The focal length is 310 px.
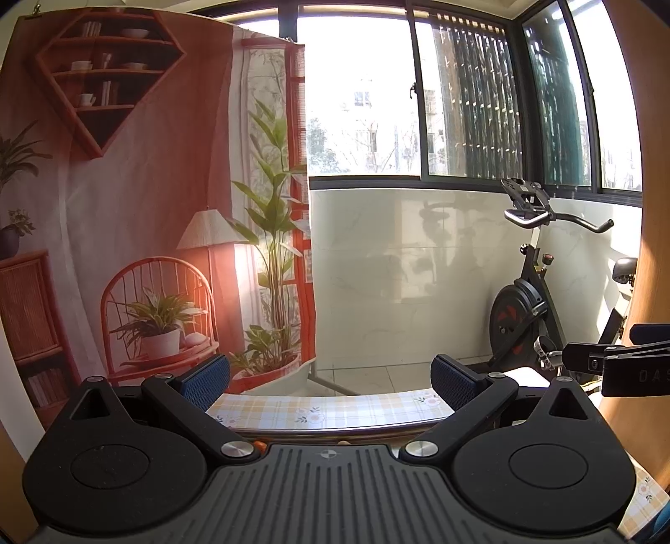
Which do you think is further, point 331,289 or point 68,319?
point 331,289

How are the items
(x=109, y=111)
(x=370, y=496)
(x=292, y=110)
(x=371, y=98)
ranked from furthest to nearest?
(x=371, y=98)
(x=292, y=110)
(x=109, y=111)
(x=370, y=496)

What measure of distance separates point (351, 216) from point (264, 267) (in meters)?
0.556

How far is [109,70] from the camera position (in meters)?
0.602

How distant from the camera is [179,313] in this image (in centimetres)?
95.5

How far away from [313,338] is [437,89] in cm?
158.7

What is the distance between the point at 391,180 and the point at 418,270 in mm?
494

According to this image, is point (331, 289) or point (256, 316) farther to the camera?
point (331, 289)

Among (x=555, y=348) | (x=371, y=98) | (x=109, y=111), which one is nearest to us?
(x=109, y=111)

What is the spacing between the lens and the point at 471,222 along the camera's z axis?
5.019 feet

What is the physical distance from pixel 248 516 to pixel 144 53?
1148 millimetres

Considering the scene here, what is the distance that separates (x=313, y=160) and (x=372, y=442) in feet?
4.723

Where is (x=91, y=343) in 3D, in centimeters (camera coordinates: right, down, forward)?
(-72.2, 18.2, 74.1)

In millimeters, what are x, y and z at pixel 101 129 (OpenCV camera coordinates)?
(-663, -452, 649)

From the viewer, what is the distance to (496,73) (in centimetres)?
145.2

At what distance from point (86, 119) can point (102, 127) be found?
0.064m

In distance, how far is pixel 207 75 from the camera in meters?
0.848

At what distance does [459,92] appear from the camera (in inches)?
59.92

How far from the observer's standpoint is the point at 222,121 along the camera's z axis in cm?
94.7

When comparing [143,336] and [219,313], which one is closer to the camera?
[143,336]

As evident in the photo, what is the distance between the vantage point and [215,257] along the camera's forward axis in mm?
1032

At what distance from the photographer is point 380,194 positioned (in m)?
1.491

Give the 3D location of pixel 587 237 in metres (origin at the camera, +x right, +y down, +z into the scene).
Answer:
(1.171, -0.212, 1.046)
